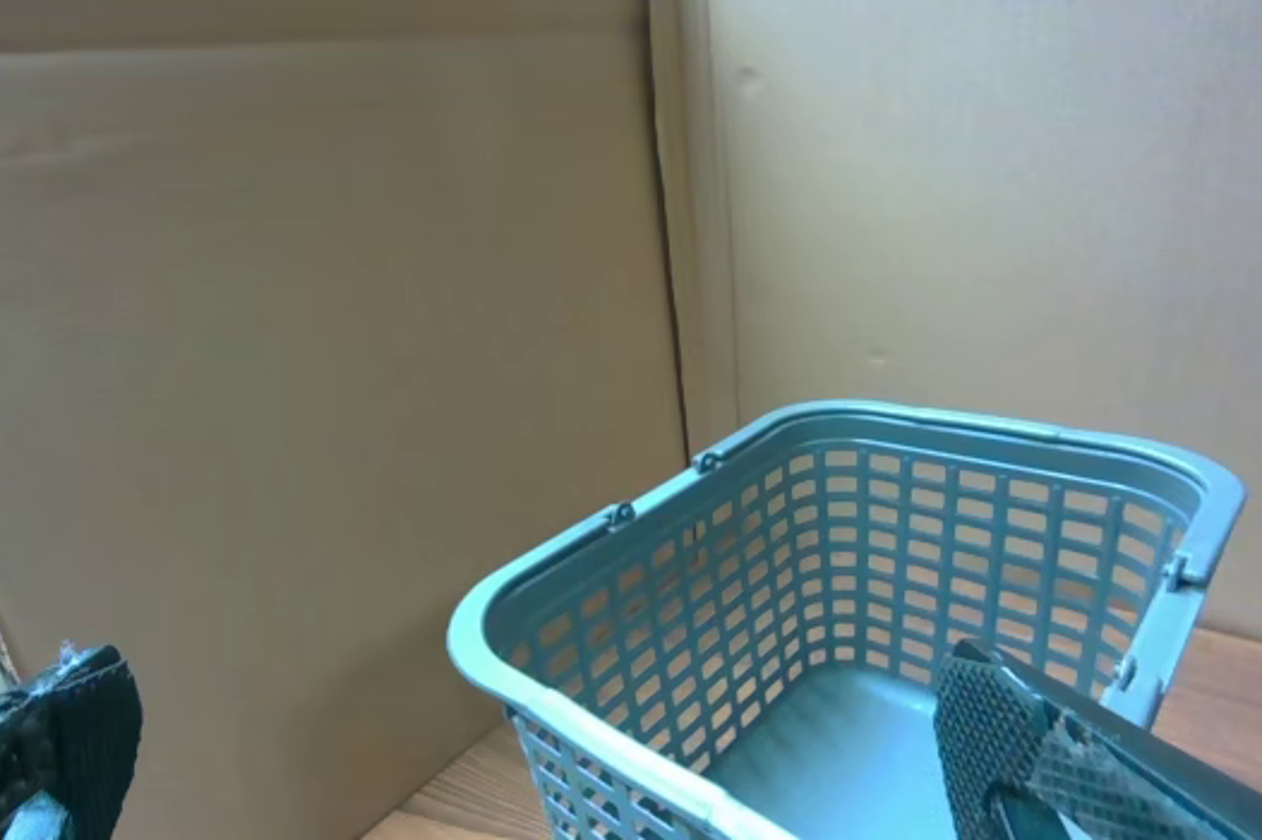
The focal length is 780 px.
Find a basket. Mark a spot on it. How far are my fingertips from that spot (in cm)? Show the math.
Where the fingertips would meet: pixel (535, 685), depth ≈ 9.5 cm
Basket: pixel (826, 433), depth ≈ 66.2 cm
Forward = object depth − fingertip depth = 66.2 − 9.5 = 56.7 cm
Right of the fingertips ≈ 24.2 cm
Down from the fingertips ≈ -1.4 cm
Distance = √(forward² + right² + down²) = √(56.7² + 24.2² + (-1.4)²) = 61.7 cm
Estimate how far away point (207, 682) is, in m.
0.554
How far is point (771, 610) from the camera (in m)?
0.661
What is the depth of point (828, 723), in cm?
65.0
